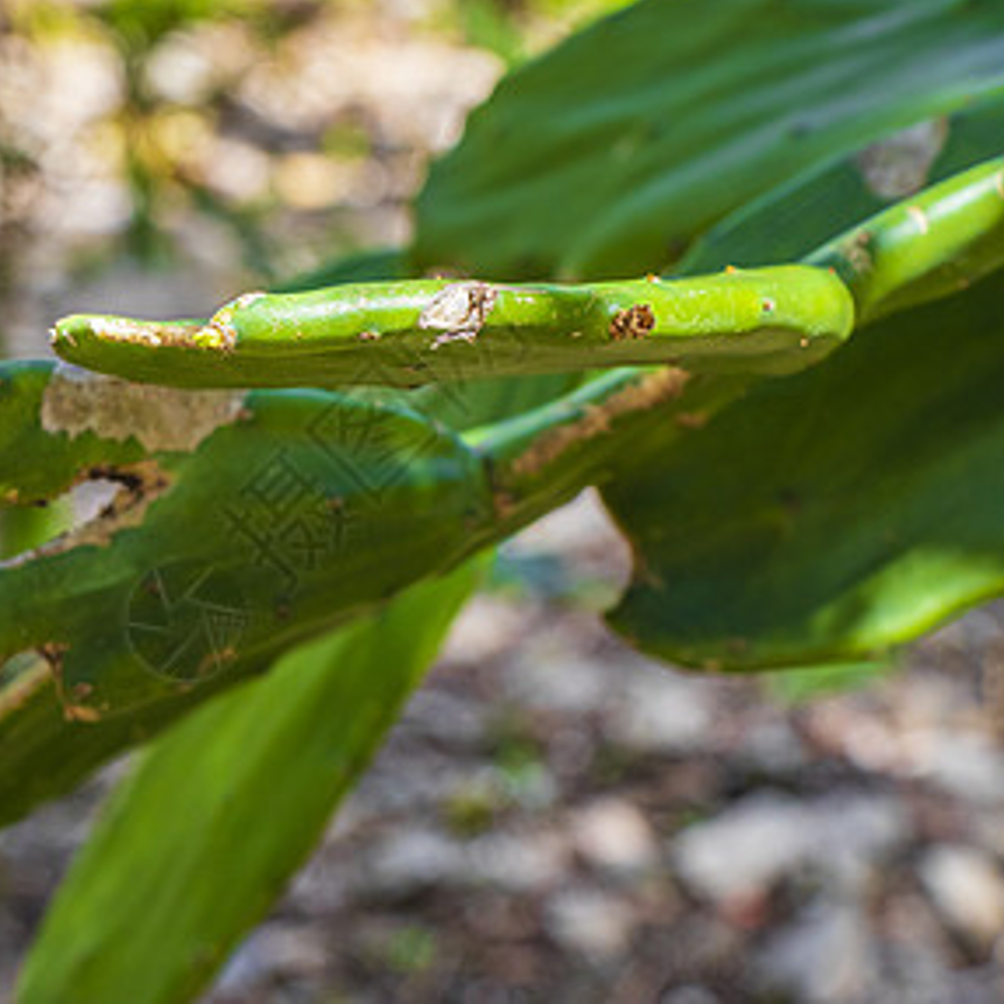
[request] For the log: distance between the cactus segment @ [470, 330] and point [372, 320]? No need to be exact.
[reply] 2 cm
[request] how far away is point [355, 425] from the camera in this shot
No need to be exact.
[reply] 73 cm
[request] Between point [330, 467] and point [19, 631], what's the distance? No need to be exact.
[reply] 10 cm
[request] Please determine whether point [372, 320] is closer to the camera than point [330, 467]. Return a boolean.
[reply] True
